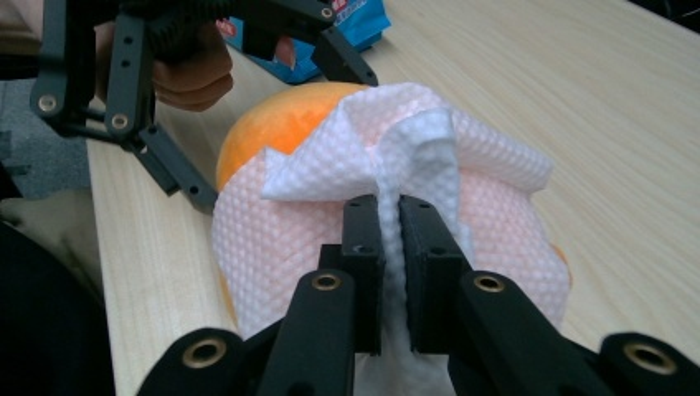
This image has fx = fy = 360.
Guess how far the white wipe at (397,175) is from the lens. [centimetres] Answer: 10.6 centimetres
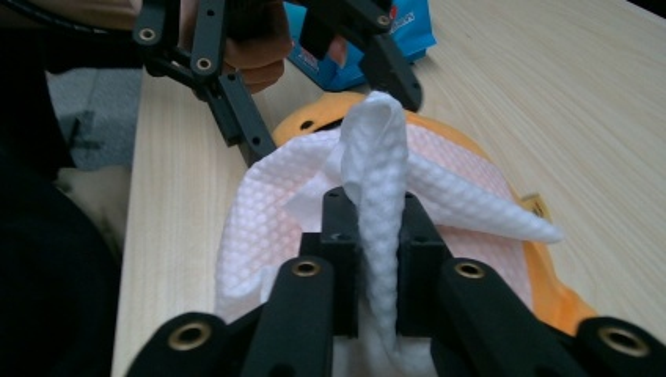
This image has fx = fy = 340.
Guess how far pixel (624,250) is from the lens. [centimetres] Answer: 20.5 centimetres
